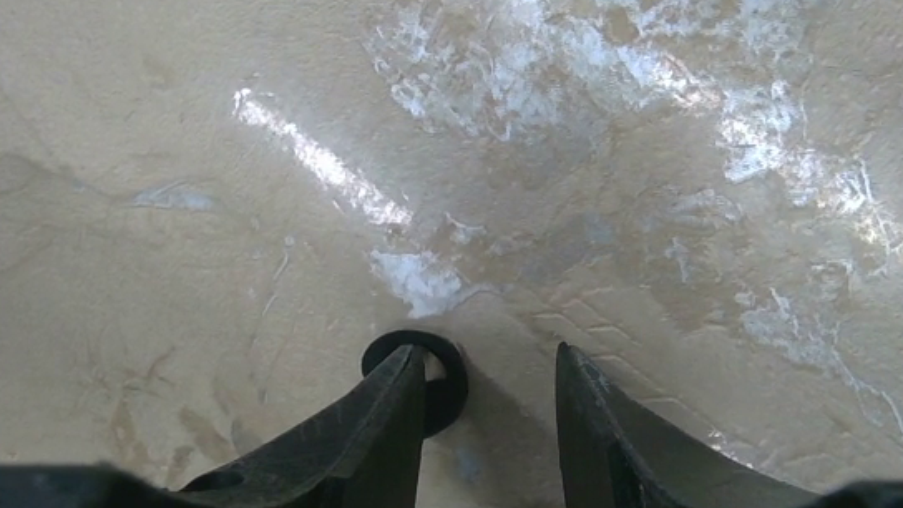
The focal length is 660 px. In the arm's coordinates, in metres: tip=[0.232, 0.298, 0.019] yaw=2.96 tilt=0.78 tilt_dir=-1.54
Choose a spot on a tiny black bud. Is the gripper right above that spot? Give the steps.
Tiny black bud: at (449, 400)
Spot straight below the gripper: (494, 350)
Error right in the picture ~ -0.012 m
Error up in the picture ~ -0.013 m
Picture right, in the arm's axes = (cos(yaw), sin(yaw)) = (cos(2.96), sin(2.96)) = (-0.984, 0.181)
Picture up, in the arm's axes = (-sin(yaw), cos(yaw)) = (-0.181, -0.984)
Move = error right * picture right + error up * picture up = -0.012 * (-0.984, 0.181) + (-0.013) * (-0.181, -0.984) = (0.014, 0.011) m
Target = tip + move = (0.232, 0.298) + (0.014, 0.011) = (0.246, 0.309) m
Length of the move = sqrt(0.014**2 + 0.011**2) = 0.018 m
Lined up (within 0.02 m)? 0.018 < 0.02, so yes
